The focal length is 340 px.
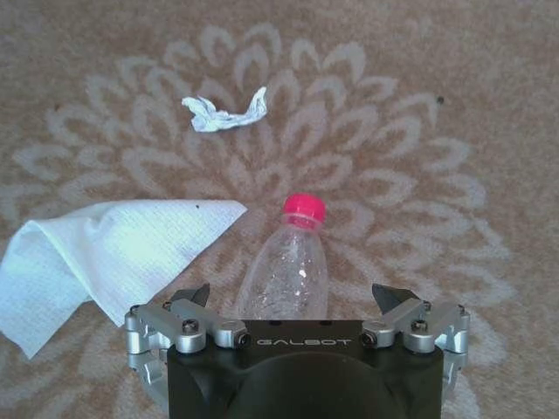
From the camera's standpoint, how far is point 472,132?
34.1 centimetres

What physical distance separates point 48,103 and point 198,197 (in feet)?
0.593

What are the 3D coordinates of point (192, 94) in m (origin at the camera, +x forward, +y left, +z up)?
(0.341, 0.082, 0.117)

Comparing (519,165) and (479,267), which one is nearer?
(479,267)

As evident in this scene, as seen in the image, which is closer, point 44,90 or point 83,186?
point 83,186

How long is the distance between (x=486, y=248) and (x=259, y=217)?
20.1 cm

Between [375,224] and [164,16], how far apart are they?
318 millimetres

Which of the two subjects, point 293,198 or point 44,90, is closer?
point 293,198

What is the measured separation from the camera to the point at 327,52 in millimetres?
368

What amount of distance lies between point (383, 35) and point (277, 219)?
25.0 cm

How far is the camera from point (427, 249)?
0.972 feet

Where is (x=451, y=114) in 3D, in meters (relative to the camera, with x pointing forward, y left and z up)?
(0.347, -0.180, 0.099)

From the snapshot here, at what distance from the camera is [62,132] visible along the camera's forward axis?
0.320m

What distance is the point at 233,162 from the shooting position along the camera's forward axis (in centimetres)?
31.7

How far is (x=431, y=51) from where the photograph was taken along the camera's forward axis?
37.6cm

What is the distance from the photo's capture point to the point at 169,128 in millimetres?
326

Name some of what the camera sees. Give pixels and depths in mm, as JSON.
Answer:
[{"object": "beige flowered carpet", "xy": [489, 175], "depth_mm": 325}, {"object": "pink cap", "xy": [304, 208], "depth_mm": 264}, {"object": "small crumpled white scrap", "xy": [224, 113], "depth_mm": 316}, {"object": "white folded paper tissue", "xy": [97, 253], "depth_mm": 260}]

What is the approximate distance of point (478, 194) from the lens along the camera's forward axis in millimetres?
317
